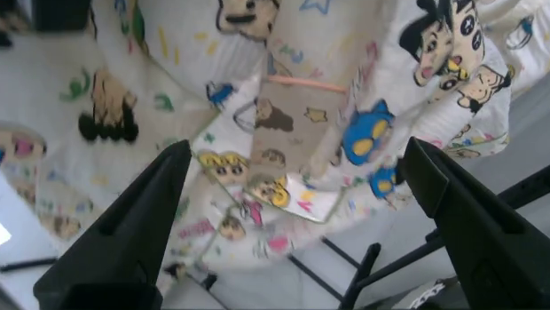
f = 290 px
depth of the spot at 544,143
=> I'd say 973 millimeters.
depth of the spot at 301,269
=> I'd say 1039 millimeters.
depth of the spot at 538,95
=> I'd say 888 millimeters.
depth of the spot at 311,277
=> I'd say 1030 millimeters.
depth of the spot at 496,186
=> I'd say 1160 millimeters.
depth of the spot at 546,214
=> I'd say 1138 millimeters.
